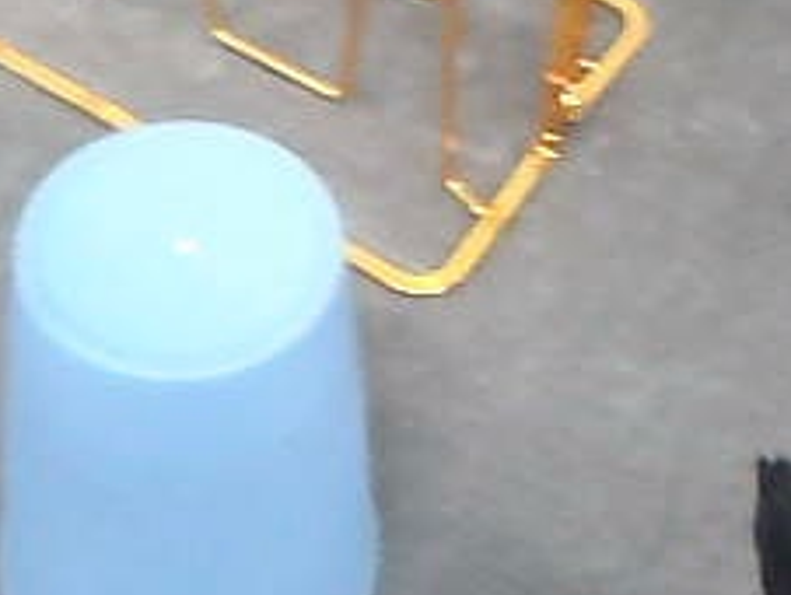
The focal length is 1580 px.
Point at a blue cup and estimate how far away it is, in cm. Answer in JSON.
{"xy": [190, 540], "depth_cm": 28.2}
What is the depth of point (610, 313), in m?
0.394
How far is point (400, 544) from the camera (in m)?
0.351
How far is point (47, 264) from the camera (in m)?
0.265
